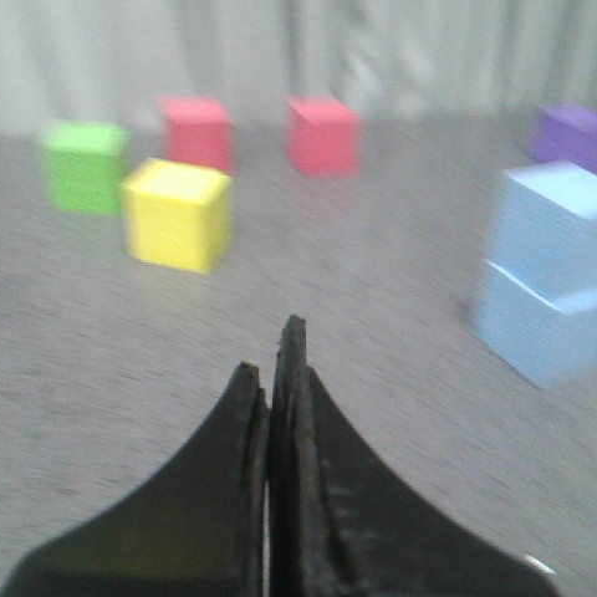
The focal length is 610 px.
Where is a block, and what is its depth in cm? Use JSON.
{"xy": [175, 202], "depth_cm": 45.7}
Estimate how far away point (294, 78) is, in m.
0.766
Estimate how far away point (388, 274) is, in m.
0.504
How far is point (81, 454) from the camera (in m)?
0.328
